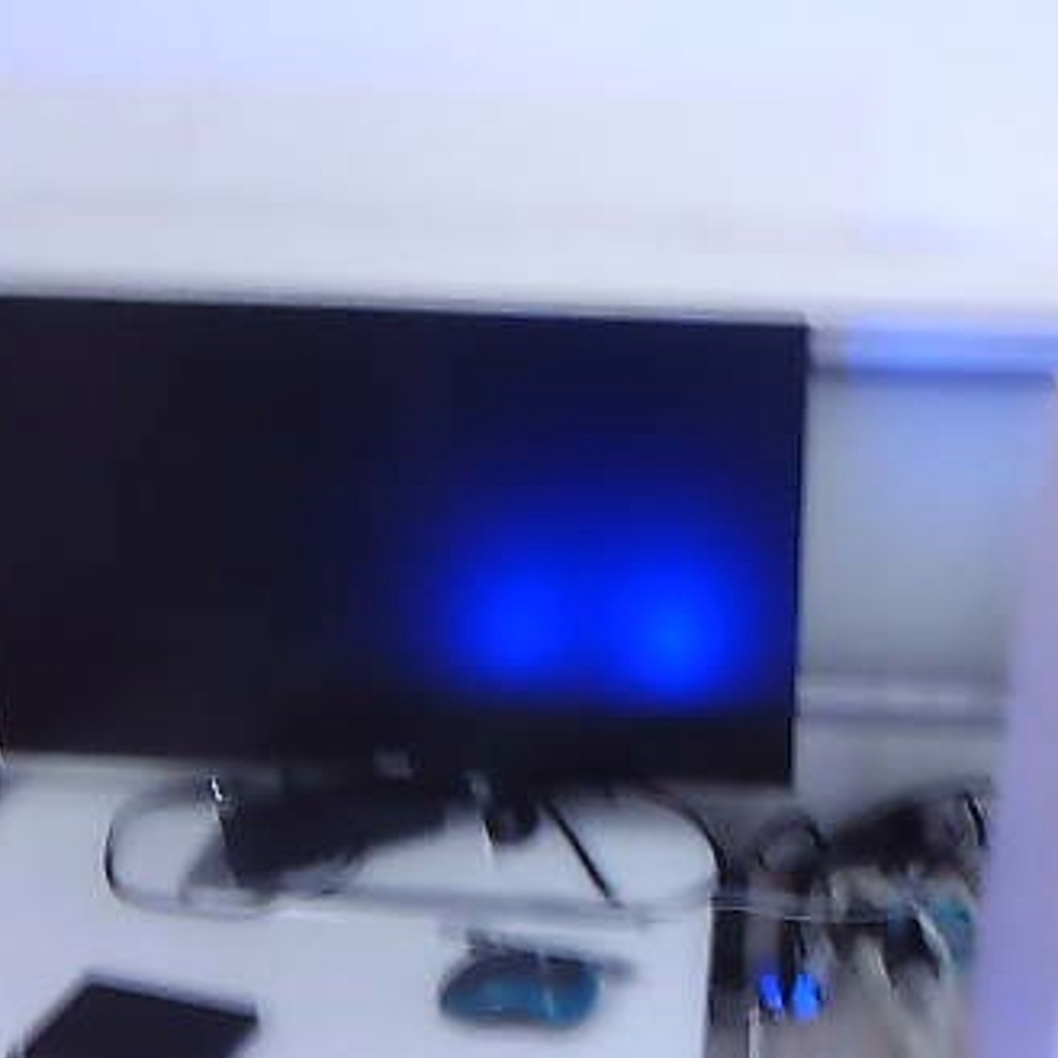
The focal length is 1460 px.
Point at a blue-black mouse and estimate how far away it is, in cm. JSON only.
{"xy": [500, 985], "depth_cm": 88.7}
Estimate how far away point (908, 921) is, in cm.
100.8
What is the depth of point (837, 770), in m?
1.094
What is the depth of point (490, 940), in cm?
95.6
